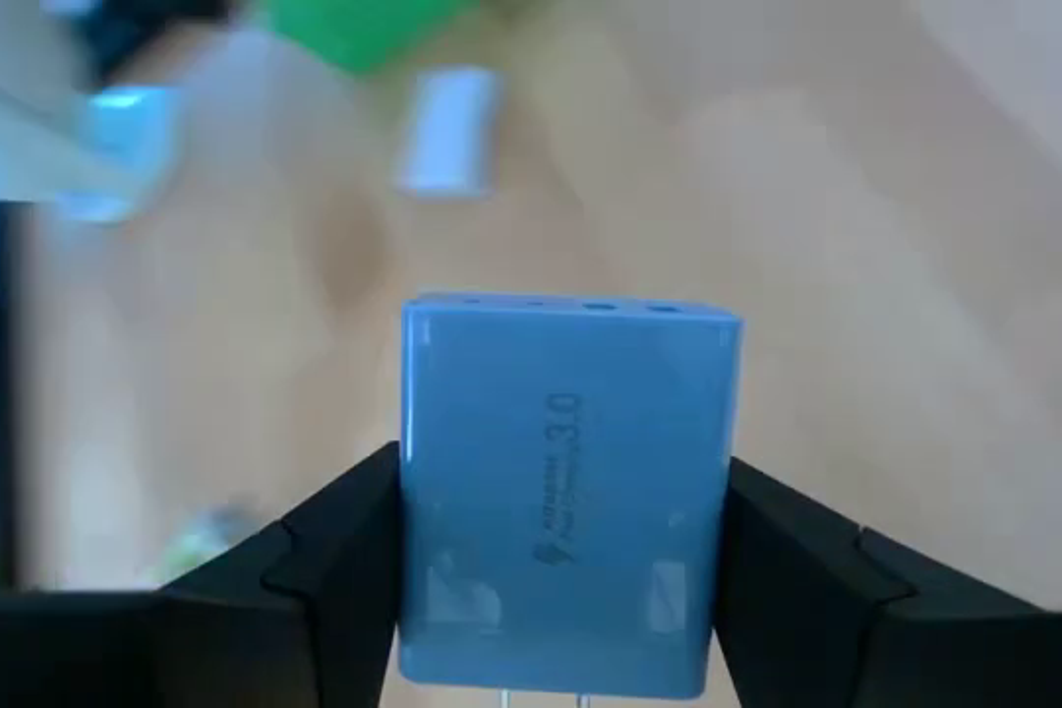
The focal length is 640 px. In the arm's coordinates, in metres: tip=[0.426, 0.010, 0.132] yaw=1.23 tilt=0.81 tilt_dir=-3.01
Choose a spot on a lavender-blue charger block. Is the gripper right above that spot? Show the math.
Lavender-blue charger block: pixel (569, 494)
Going straight down, the gripper lands at: (544, 471)
Offset right in the picture ≈ 0.011 m
Offset up in the picture ≈ -0.008 m
Picture right, in the arm's axes = (cos(yaw), sin(yaw)) = (cos(1.23), sin(1.23)) = (0.334, 0.942)
Picture up, in the arm's axes = (-sin(yaw), cos(yaw)) = (-0.942, 0.334)
Move = offset right · picture right + offset up · picture up = 0.011 · (0.334, 0.942) + (-0.008) · (-0.942, 0.334) = (0.011, 0.008) m
Target = tip + move = (0.426, 0.010) + (0.011, 0.008) = (0.437, 0.018) m
Distance to move = √(0.011² + 0.008²) = 0.014 m
Lined up (within 0.02 m)? 0.014 < 0.02, so yes
